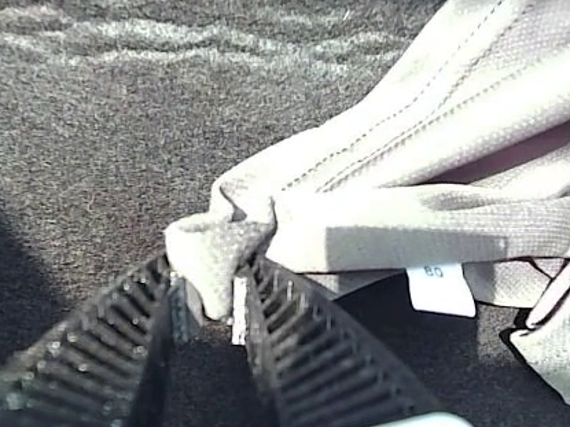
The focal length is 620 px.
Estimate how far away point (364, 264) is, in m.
0.147
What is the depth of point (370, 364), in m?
0.092
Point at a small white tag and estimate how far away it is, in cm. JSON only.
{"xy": [442, 290], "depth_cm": 15.3}
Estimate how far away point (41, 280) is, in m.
0.178
